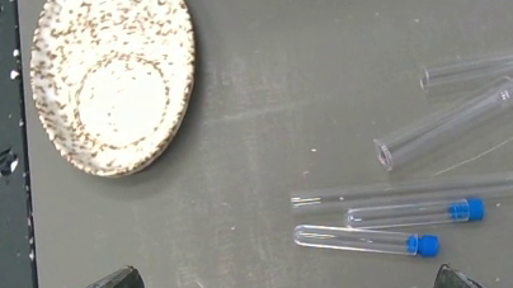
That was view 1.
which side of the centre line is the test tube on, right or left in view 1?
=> right
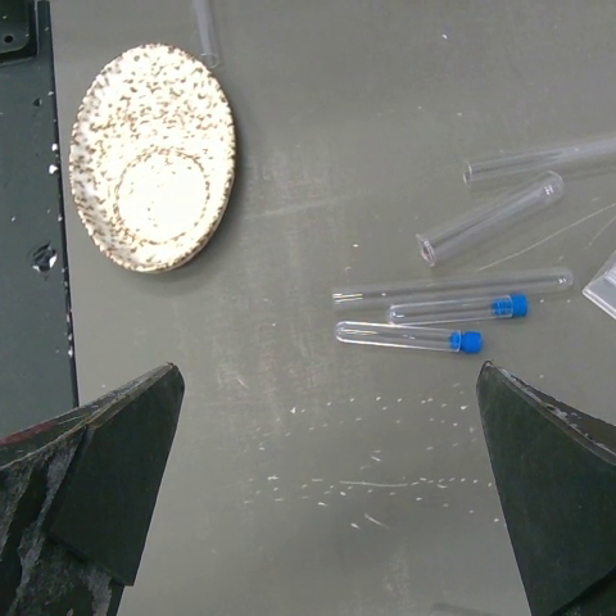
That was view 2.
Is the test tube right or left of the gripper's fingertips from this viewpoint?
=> right
